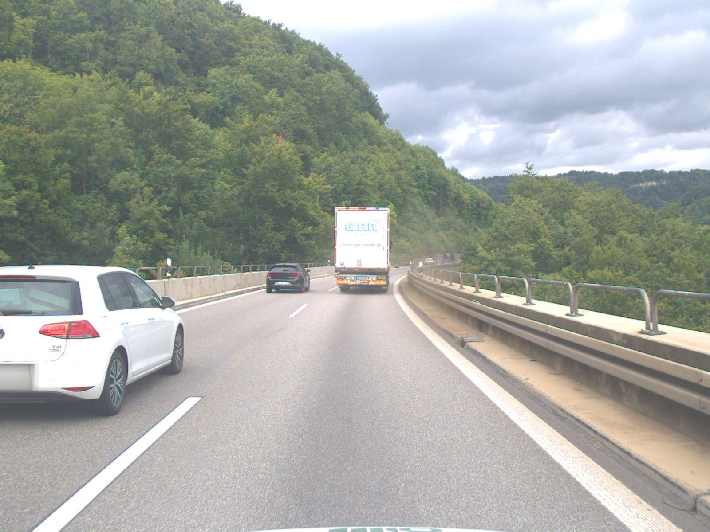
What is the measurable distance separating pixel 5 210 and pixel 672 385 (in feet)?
153

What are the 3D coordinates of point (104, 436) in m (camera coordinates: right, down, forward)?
(-2.18, 1.42, 6.22)

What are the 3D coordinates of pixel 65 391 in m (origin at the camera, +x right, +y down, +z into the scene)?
(-2.26, 0.93, 5.58)

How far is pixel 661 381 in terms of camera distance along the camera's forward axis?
6.05m

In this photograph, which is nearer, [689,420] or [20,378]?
[20,378]

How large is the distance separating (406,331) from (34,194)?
40.5 meters

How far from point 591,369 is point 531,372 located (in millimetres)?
1262

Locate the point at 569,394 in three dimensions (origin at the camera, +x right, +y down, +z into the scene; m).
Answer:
(2.32, 1.33, 7.76)

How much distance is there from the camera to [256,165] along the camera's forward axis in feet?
223

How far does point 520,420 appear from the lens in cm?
709

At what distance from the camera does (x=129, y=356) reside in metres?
7.38

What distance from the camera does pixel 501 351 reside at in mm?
11525

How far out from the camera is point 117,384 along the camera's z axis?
22.9 ft

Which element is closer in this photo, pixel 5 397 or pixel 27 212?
pixel 5 397

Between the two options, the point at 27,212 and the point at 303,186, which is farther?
the point at 303,186

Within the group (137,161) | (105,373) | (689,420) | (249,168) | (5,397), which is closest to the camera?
(5,397)

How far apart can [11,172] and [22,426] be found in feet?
161

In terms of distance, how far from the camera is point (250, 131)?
76.7 metres

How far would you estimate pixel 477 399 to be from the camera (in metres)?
8.08

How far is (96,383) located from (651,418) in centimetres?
503

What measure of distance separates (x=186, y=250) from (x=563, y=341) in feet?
167

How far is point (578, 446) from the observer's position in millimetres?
6135

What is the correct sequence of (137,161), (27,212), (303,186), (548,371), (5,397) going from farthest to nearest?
(303,186), (137,161), (27,212), (548,371), (5,397)
